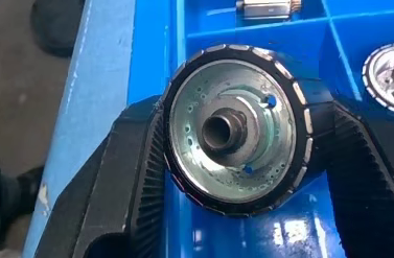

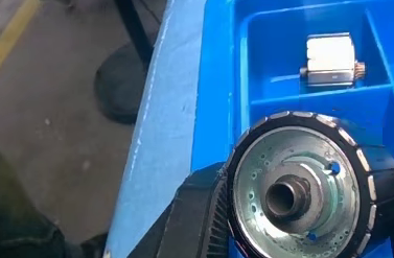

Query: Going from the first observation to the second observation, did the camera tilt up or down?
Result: Up
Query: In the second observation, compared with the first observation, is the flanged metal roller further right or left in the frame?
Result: Right
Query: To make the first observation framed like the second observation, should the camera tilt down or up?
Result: Up
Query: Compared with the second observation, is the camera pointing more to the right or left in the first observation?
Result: Right
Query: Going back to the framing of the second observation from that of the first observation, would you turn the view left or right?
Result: Left
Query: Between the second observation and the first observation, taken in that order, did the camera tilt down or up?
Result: Down
